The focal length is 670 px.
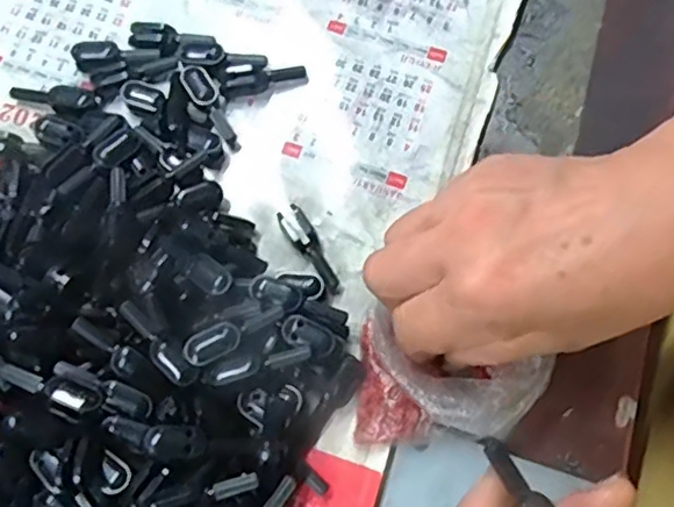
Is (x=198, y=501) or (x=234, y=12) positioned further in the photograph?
(x=234, y=12)

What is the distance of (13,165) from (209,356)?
5.63 inches

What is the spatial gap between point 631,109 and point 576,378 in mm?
133

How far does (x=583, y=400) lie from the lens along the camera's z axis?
0.293 metres

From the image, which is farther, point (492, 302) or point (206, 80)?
point (206, 80)

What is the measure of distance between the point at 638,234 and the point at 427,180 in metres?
0.121

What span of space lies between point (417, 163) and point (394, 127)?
0.072 feet

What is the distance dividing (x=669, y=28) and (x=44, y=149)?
0.319 m

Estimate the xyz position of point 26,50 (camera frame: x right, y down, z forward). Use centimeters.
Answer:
(-16.0, -10.5, 34.6)

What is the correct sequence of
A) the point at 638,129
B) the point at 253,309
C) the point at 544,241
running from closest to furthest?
the point at 544,241 → the point at 253,309 → the point at 638,129

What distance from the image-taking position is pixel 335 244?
31.5 centimetres

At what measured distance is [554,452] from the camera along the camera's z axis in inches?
11.26

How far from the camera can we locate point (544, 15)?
0.349 m

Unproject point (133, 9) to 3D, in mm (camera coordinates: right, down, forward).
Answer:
(-107, -127, 351)

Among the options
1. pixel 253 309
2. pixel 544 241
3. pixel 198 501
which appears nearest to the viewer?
pixel 544 241

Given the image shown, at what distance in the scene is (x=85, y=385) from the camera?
0.273 metres

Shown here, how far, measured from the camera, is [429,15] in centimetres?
34.7

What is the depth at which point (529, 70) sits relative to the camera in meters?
0.340

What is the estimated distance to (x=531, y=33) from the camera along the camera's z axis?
0.347 m

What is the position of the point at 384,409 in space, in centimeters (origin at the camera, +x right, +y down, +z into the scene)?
(2.0, 6.5, 27.9)

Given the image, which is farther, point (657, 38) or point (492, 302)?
point (657, 38)

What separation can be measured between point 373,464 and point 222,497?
0.068 m

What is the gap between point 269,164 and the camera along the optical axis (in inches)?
13.03
